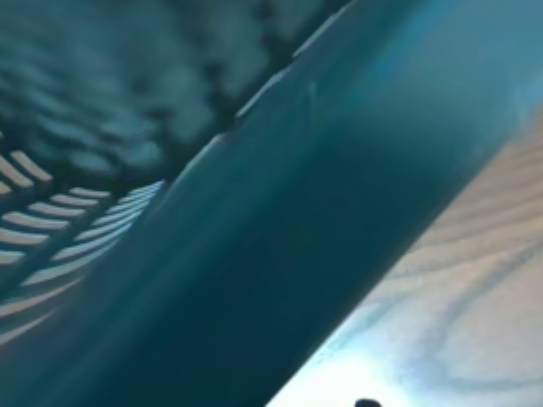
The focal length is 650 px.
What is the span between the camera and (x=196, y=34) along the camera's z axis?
31.0 cm

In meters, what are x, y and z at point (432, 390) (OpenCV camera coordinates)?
(0.085, 0.099, 0.342)

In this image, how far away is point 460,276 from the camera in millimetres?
341

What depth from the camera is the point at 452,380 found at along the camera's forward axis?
13.48 inches

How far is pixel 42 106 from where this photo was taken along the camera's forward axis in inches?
11.99

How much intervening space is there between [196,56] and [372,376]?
0.611 ft

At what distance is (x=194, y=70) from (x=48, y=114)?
72 mm

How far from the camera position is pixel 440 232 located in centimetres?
34.1

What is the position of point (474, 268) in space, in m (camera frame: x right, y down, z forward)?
(0.106, 0.034, 0.341)

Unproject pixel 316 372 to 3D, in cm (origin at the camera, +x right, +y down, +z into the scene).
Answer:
(2.3, 8.9, 34.0)

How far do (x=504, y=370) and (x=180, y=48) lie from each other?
0.771 ft

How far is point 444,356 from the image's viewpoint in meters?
0.342

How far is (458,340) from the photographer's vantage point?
0.342 metres

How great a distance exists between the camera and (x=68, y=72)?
30.5 centimetres

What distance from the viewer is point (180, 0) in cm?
30.7
